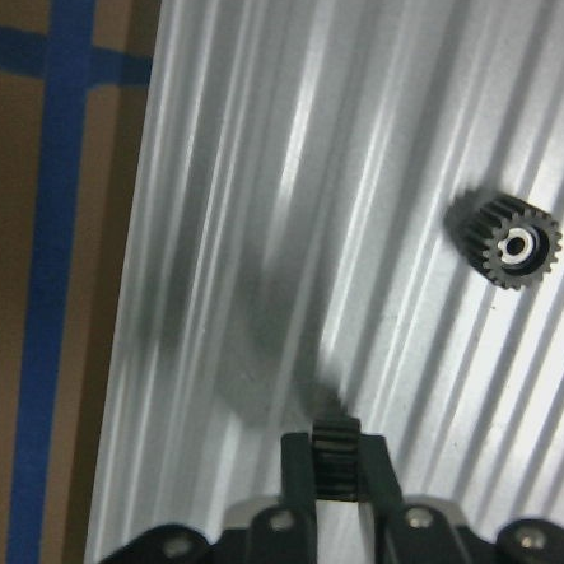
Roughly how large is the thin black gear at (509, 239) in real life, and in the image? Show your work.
Real size ≈ 2.3 cm
Edges: (475, 211), (548, 271)
Size in pixels = √((548 − 475)² + (271 − 211)²) = 94 px
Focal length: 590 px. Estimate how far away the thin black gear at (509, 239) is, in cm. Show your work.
Distance = focal length × real size / size in pixels = 590 × 2.3 / 94 = 14.4 cm
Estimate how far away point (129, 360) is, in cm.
15.7
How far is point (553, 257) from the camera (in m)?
0.146
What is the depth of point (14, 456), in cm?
16.9
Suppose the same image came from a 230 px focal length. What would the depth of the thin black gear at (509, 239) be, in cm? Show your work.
Distance = focal length × real size / size in pixels = 230 × 2.3 / 94 = 5.6 cm
